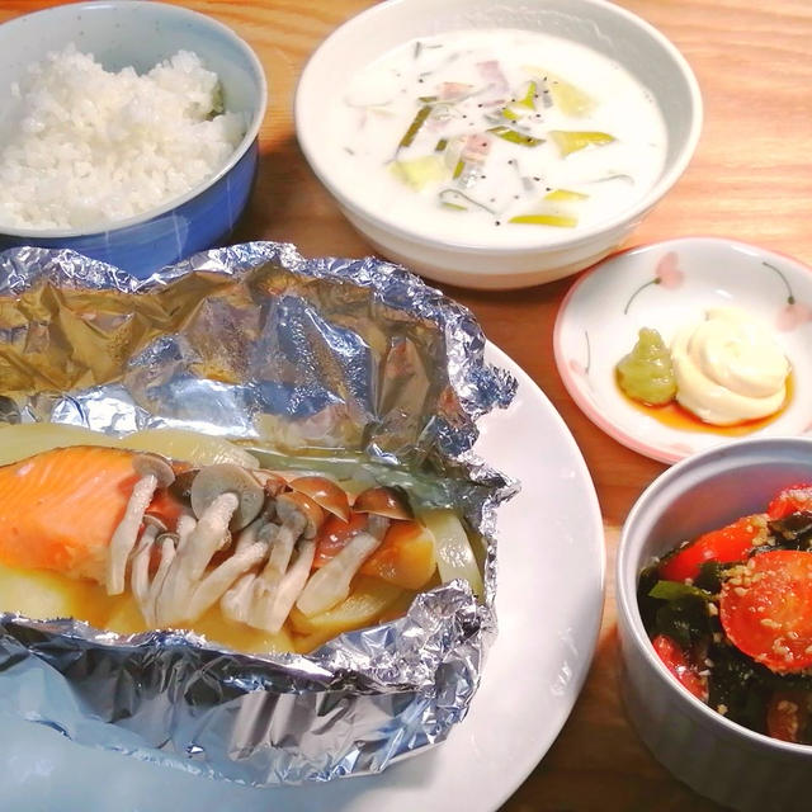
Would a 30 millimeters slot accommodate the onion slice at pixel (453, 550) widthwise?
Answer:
yes
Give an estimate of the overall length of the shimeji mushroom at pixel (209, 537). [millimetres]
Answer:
57 millimeters
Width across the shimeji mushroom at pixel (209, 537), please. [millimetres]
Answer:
25 millimeters
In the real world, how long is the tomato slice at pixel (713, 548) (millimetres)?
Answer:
38 millimeters
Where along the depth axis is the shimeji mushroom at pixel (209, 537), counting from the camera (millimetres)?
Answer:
494 millimeters
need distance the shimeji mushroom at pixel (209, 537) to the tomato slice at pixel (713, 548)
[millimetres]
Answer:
170 millimeters
